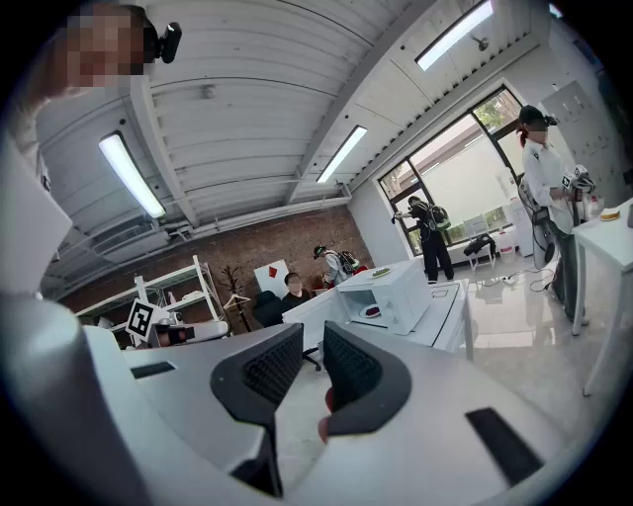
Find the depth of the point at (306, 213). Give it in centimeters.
Roughly 378.7 cm.
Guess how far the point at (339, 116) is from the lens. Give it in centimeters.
Roughly 145.2 cm from the viewpoint.
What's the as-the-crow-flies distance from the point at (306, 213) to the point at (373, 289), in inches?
Somewhere around 133.8 in.
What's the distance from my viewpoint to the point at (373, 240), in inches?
Approximately 162.6 in.
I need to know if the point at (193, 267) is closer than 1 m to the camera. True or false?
False
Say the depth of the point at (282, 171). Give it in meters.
It's 2.458 m away.
